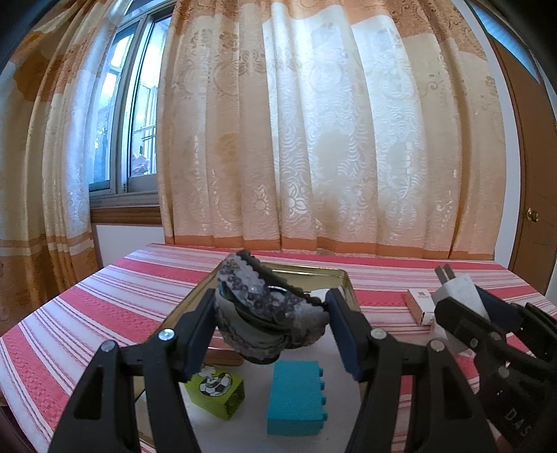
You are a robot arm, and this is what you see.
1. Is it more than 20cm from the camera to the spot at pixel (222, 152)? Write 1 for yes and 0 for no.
1
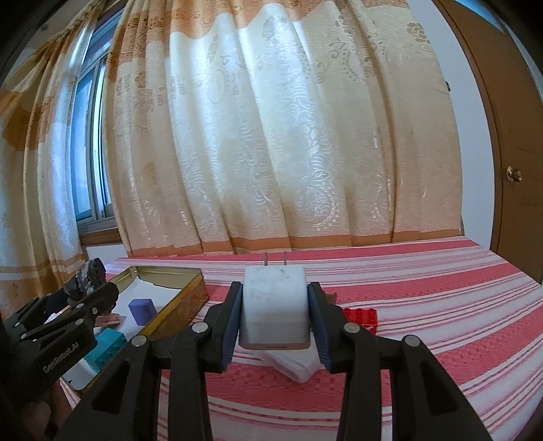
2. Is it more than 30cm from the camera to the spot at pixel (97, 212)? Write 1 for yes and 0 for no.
1
